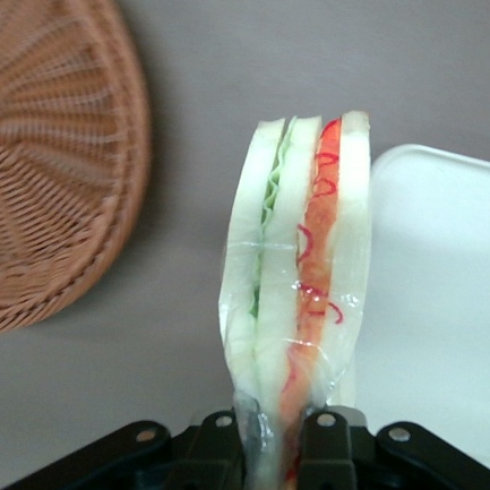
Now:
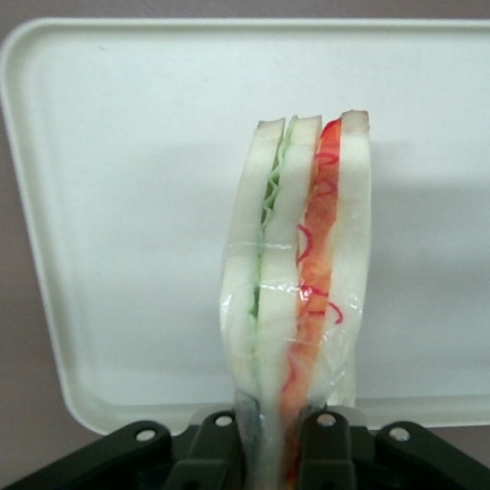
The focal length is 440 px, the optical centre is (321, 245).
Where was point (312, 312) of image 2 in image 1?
moved
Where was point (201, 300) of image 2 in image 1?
[436, 362]
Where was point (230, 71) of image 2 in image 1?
out of view
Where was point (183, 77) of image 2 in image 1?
out of view
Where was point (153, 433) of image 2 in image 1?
on the gripper
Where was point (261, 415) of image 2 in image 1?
moved
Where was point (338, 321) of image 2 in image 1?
moved
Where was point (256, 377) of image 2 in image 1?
moved
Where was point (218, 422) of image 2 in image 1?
on the gripper
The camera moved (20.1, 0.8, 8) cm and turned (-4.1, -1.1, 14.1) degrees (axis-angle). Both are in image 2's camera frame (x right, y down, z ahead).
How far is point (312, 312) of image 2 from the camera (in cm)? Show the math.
In image 1: it moved, so can't triangulate
Depth ≈ 13.7 cm
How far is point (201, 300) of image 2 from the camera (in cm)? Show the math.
In image 1: (436, 362)
Lens distortion: small
With the camera's turn undone = (436, 362) rotated by (4.1, 1.1, -14.1) degrees = (464, 298)
Disparity in x = 464 - 201 = 263 px
Pixels from centre = 464 - 321 = 143 px
Depth = (focal length * move right - pixels from centre * move ahead) / disparity = (440 * 20.1 - 143 * 8) / 263 = (8844 - 1144) / 263 = 7700 / 263 = 29.3 cm
